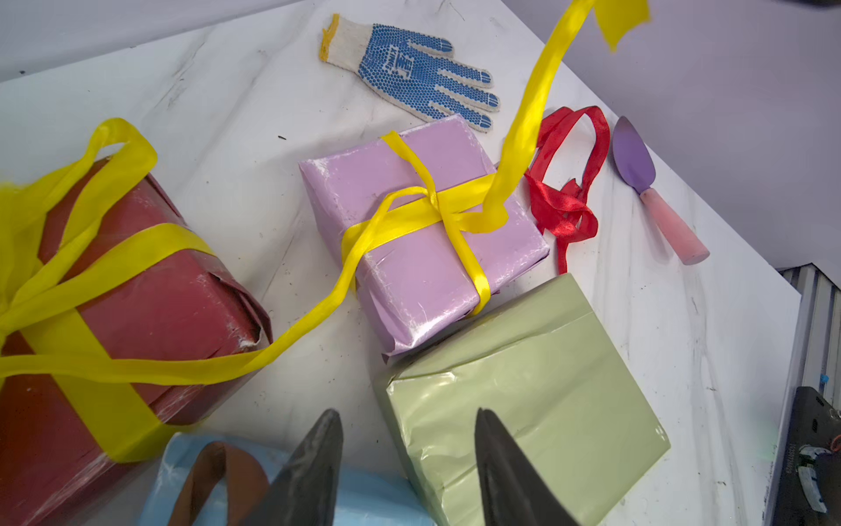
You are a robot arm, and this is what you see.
Considering the glove and the lilac box near x=416, y=293, the object farther from the gripper's fingertips is the glove.
Left/right direction to push the glove to the red ribbon near x=562, y=212: right.
To line up with the yellow ribbon near x=74, y=349, the gripper should sidestep left.
toward the yellow ribbon near x=74, y=349, the camera-relative depth direction for the red ribbon near x=562, y=212: closer
